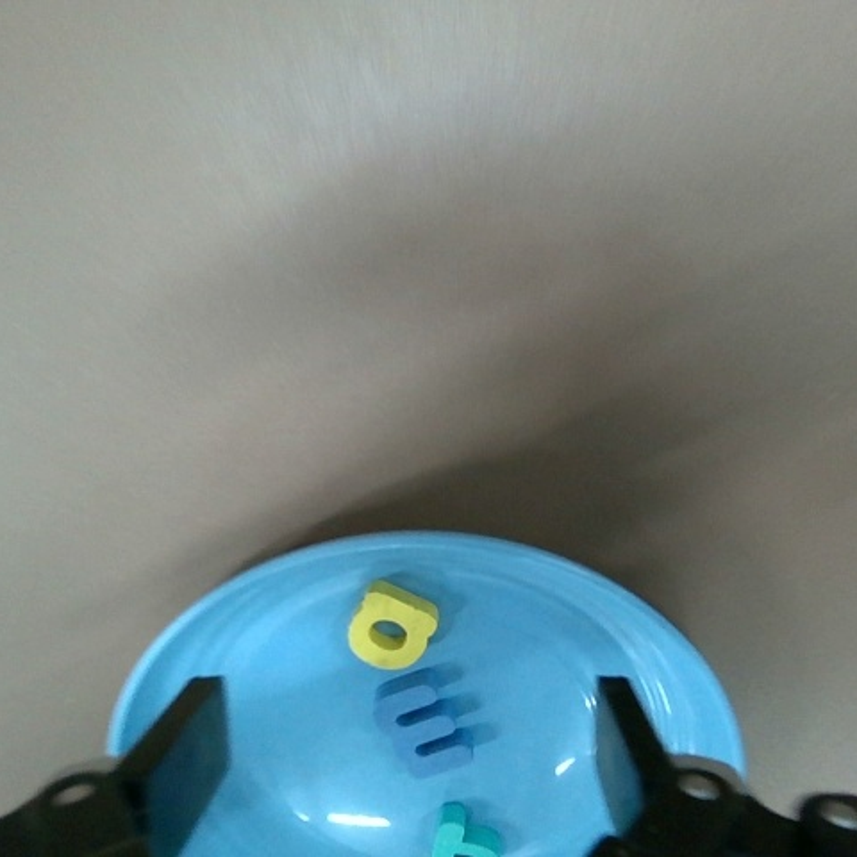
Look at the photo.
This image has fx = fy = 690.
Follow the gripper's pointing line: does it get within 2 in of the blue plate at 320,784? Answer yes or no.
No.
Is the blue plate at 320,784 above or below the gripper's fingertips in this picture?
Below.
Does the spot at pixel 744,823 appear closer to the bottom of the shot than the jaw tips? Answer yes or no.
Yes.
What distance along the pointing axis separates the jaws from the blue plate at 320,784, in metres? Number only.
0.069
